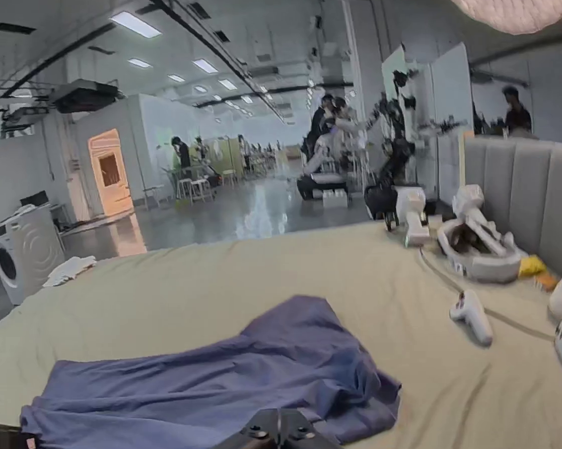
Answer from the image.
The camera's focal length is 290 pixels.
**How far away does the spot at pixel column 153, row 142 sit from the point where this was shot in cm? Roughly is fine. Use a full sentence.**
Along the camera's viewing axis, the spot at pixel column 153, row 142 is 656 centimeters out.

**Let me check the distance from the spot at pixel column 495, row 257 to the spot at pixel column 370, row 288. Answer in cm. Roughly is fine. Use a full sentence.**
The spot at pixel column 495, row 257 and the spot at pixel column 370, row 288 are 33 centimeters apart.

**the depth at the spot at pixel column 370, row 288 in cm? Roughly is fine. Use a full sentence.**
The range from the camera to the spot at pixel column 370, row 288 is 63 centimeters.

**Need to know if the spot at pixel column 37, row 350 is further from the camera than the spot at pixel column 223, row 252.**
No

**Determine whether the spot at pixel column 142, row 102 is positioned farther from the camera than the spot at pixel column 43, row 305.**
Yes

